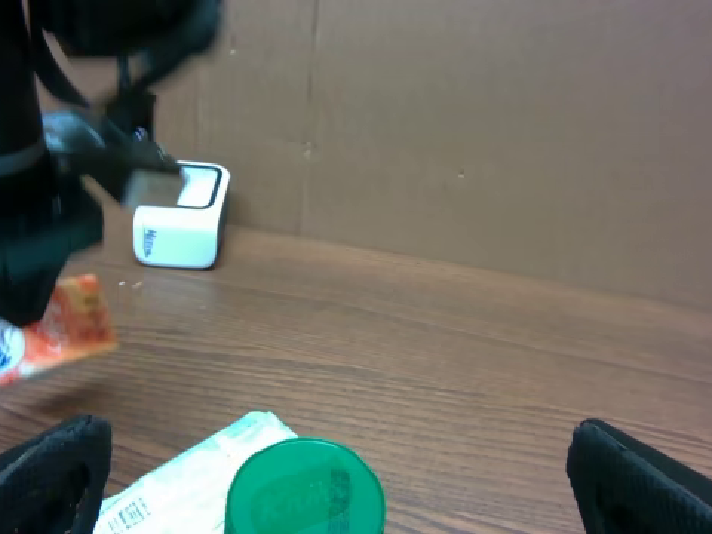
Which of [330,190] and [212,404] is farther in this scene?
[330,190]

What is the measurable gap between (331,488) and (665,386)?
0.382 meters

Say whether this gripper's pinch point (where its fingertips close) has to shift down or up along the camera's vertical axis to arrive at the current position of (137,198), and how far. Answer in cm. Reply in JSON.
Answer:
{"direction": "up", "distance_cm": 7.3}

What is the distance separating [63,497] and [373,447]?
27.7 centimetres

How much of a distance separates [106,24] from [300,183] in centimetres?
45.1

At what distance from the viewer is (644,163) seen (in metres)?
0.553

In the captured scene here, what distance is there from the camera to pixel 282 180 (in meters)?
0.628

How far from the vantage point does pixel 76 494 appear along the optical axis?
8.3 centimetres

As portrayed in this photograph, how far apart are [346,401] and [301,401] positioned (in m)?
0.035

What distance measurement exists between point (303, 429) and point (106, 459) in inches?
10.20

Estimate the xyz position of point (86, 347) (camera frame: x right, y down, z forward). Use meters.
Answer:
(-0.168, 0.050, 0.293)

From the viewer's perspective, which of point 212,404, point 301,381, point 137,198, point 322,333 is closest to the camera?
point 137,198

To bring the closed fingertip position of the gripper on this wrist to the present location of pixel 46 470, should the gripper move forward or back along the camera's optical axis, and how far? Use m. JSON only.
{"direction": "back", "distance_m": 0.020}

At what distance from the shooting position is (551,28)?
1.692ft

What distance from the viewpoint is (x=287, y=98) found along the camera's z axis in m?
0.586

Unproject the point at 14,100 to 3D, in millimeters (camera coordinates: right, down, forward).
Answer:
(-133, -65, 181)

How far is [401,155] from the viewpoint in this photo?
591 millimetres

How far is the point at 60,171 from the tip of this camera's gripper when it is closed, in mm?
205

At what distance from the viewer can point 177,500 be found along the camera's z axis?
0.255m

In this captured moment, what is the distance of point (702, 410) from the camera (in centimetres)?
42.1

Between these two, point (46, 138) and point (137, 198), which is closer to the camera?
point (46, 138)

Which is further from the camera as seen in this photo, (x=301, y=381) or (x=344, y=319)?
(x=344, y=319)

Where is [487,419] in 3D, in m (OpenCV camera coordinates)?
(0.102, 0.118, 0.376)

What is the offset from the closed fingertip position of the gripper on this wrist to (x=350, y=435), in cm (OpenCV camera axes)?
(-0.1, 8.5, 24.8)

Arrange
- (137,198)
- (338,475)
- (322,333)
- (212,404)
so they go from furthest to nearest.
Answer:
(322,333), (212,404), (137,198), (338,475)

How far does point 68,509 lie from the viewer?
8.2cm

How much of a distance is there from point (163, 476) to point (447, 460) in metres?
0.184
